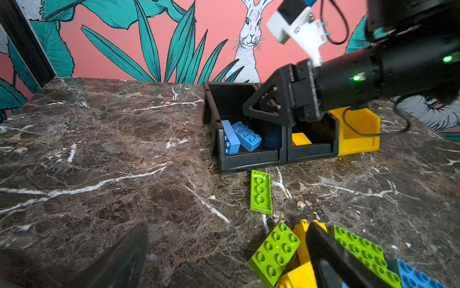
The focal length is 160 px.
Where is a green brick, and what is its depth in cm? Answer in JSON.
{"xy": [368, 251], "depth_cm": 21.7}
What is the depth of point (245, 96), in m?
0.375
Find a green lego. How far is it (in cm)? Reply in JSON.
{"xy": [272, 256], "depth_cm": 18.8}
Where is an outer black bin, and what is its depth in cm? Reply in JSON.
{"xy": [226, 97], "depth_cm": 36.4}
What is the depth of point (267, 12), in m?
0.443
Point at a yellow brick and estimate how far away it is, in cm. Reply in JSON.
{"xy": [301, 139], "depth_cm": 32.4}
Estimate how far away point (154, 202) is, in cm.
22.9
